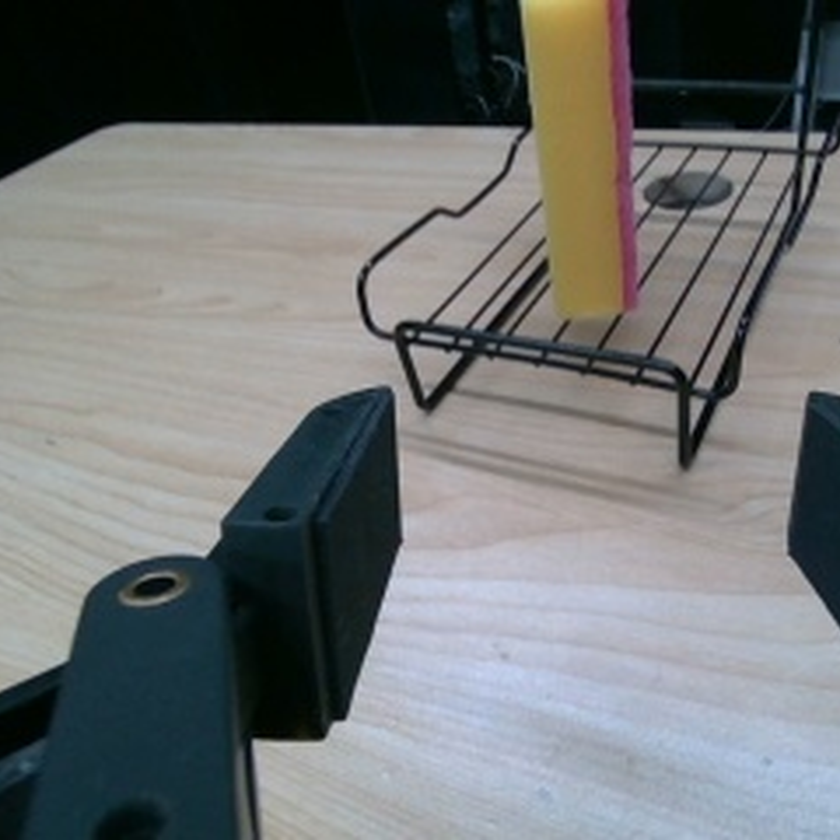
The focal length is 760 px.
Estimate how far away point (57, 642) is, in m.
0.242
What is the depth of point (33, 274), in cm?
46.0
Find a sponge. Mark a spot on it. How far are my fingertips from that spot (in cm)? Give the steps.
Where the fingertips would meet: at (593, 478), depth ≈ 11.2 cm
Sponge: at (575, 183), depth ≈ 24.2 cm
Ahead = object depth − fingertip depth = 24.2 − 11.2 = 13.0 cm
Right of the fingertips ≈ 0.5 cm
Down from the fingertips ≈ -8.4 cm
Total distance = √(ahead² + right² + down²) = √(13.0² + 0.5² + (-8.4)²) = 15.5 cm
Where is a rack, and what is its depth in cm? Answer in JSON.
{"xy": [722, 201], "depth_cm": 40.5}
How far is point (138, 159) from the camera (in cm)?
59.9
